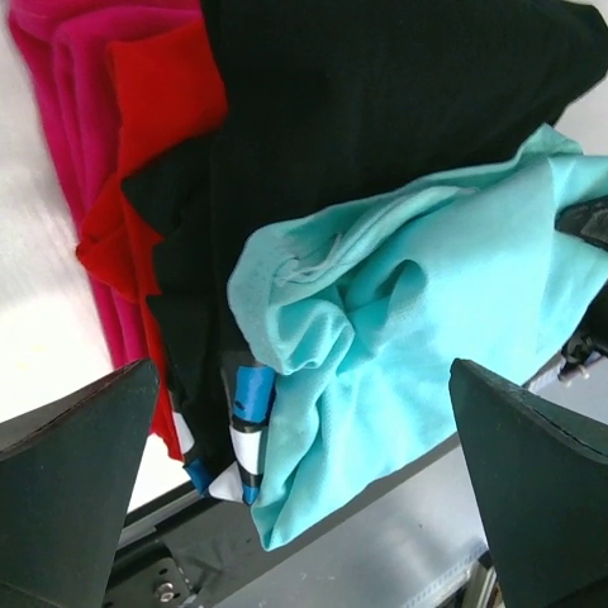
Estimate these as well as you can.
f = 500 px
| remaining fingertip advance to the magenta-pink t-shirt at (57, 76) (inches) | 3 |
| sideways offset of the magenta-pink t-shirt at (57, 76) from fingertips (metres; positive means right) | -0.08 |
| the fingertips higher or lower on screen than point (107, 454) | higher |
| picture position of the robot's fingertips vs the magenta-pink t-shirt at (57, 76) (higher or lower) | lower |
